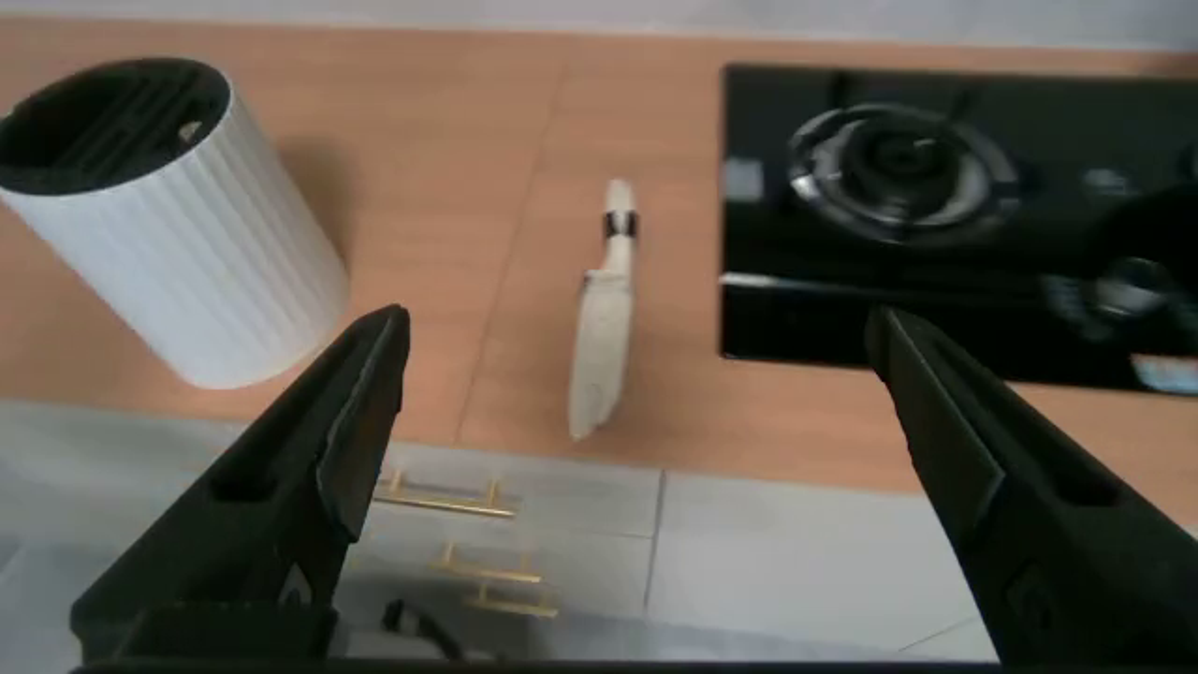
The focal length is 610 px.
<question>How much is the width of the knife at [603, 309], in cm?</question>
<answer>4.1 centimeters</answer>
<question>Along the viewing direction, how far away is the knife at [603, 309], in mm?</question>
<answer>479 millimeters</answer>
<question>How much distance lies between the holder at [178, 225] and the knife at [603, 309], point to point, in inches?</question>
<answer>11.2 inches</answer>
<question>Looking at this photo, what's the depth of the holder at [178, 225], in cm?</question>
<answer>36.7 centimeters</answer>
